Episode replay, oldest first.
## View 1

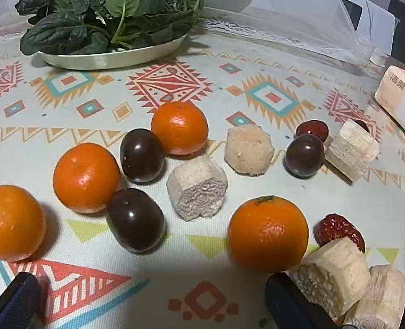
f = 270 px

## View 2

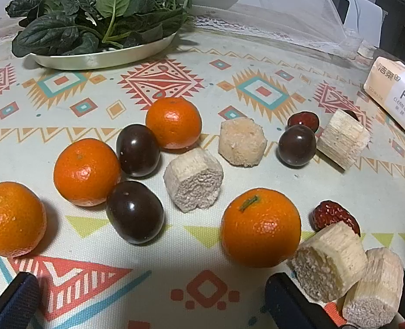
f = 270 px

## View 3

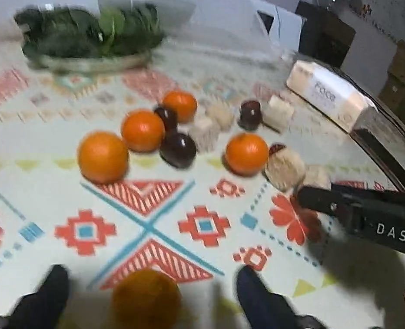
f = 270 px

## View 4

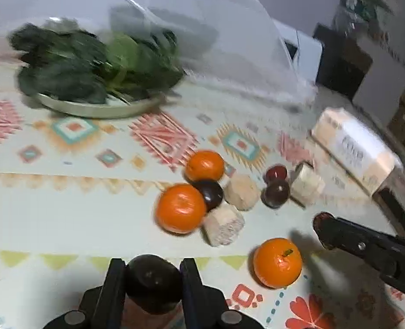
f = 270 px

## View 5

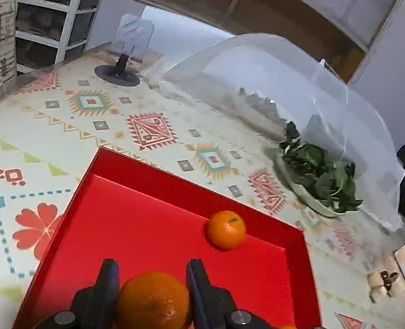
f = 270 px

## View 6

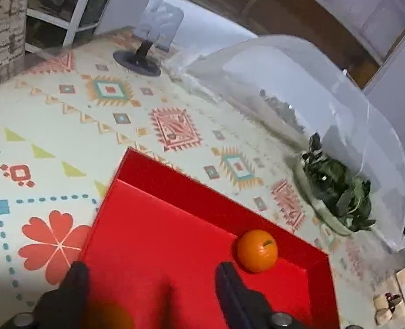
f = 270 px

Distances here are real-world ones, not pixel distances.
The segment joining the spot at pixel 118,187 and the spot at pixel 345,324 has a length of 312 mm.
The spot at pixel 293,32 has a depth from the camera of 1322 mm.
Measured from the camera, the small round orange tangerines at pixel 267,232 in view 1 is 99 mm away.
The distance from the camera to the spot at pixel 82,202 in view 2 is 114 mm.
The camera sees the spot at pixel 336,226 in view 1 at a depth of 124 mm.
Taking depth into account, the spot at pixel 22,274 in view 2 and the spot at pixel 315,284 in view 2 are 129 mm apart.
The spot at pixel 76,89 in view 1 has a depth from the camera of 201 mm.
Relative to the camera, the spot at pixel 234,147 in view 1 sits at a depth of 150 mm.
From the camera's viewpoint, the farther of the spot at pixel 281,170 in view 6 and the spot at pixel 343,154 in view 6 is the spot at pixel 343,154 in view 6.
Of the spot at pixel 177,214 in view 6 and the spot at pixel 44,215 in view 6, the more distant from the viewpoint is the spot at pixel 177,214 in view 6.
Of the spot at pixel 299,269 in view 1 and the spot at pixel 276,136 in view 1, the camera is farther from the spot at pixel 276,136 in view 1.
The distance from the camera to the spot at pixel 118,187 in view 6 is 200 mm.
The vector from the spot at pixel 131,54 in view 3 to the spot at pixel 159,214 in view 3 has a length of 227 mm.
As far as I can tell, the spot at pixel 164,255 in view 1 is 117 mm from the camera.
